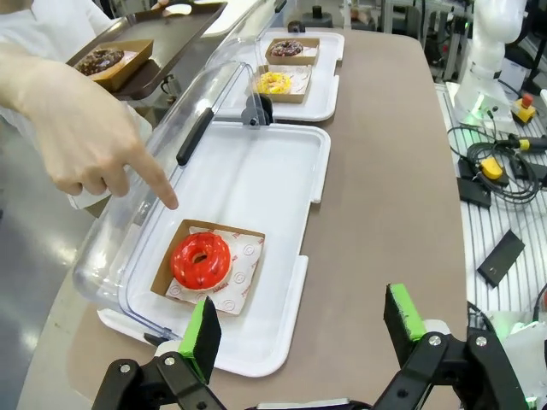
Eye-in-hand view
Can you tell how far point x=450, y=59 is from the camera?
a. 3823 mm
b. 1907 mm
b. 1907 mm
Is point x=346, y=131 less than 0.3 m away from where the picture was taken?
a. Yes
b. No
b. No
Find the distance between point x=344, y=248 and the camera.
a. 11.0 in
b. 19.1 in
b. 19.1 in
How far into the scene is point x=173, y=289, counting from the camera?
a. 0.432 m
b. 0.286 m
a. 0.432 m
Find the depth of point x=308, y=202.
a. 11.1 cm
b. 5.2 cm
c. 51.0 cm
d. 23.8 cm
c. 51.0 cm
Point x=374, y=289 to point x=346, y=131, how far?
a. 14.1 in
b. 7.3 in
a. 14.1 in
